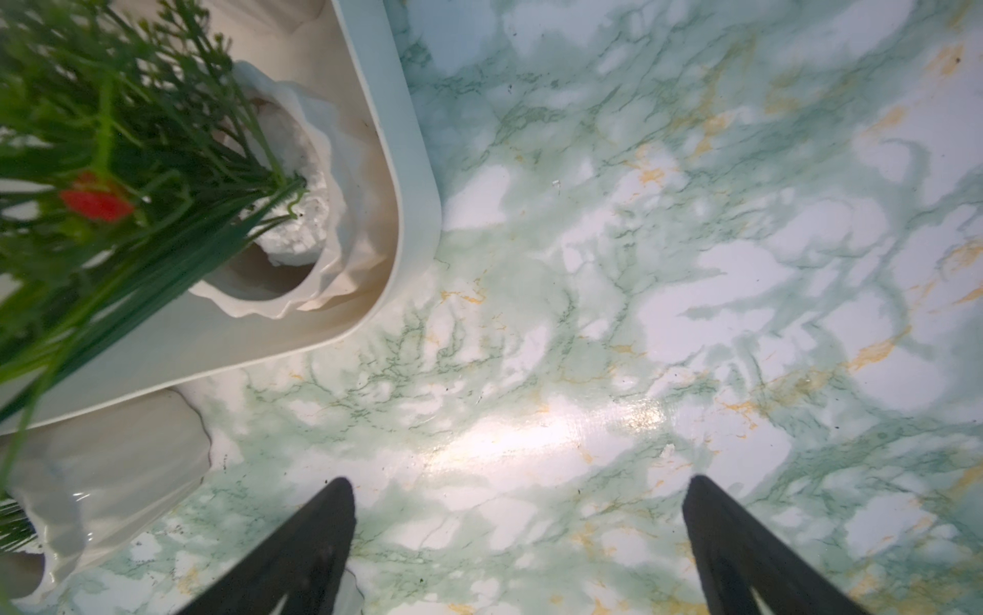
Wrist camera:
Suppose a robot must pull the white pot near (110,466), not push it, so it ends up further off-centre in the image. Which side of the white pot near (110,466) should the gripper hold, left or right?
left

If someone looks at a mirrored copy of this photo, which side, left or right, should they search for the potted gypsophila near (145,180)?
right

